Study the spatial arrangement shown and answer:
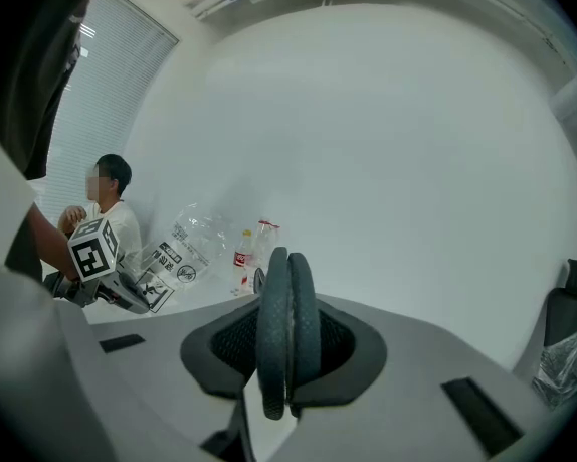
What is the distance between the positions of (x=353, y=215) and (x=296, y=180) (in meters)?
0.211

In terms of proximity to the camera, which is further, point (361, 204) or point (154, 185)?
point (154, 185)

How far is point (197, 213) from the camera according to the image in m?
0.637

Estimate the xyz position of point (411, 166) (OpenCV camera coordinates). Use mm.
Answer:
(366, -184, 353)

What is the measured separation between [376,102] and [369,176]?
0.283m

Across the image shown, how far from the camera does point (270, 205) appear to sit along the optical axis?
50.7cm

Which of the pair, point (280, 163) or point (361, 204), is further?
point (280, 163)

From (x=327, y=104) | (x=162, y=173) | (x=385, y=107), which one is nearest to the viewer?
(x=385, y=107)

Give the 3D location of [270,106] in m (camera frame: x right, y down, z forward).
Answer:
(-0.073, -0.506, 0.503)

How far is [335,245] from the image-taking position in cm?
44.1

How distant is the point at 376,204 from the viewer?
0.396 meters

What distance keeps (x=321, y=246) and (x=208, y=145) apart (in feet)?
2.230

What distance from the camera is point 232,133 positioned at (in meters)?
0.565

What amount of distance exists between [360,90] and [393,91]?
0.122 m

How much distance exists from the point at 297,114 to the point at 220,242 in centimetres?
57.9

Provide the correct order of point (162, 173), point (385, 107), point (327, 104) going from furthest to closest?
point (162, 173) → point (327, 104) → point (385, 107)

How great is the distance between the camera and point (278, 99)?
49.0 centimetres

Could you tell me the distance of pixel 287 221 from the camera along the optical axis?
489 millimetres

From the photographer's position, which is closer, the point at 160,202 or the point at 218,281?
the point at 218,281

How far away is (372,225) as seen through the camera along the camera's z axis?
1.322 ft

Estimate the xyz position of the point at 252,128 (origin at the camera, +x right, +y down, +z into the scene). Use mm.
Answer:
(-146, -415, 530)

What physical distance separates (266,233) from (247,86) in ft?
2.388

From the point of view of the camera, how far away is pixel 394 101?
347mm
